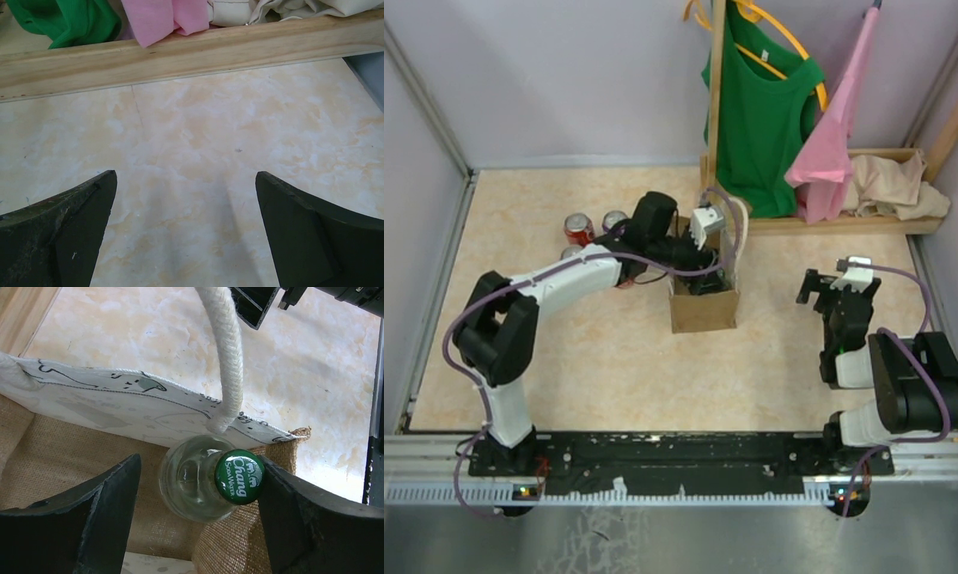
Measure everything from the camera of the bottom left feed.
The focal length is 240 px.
> The white handle at <227, 364> — depth in cm?
9.1cm.
> Depth of pixel <209, 380> minus depth of pixel <20, 367> in cm?
18.7cm.
> Measure the straight-line distance from the white handle at <227, 364> to pixel <36, 441>. [cm]
23.1cm.
> what is distance between pixel <20, 322> and pixel <139, 556>
[cm]
26.3cm.
> does the camera sit more than 36cm from pixel <139, 556>
Return a boolean.
False
> Pixel <20, 322> is how far from the camera in cm?
23.4cm.
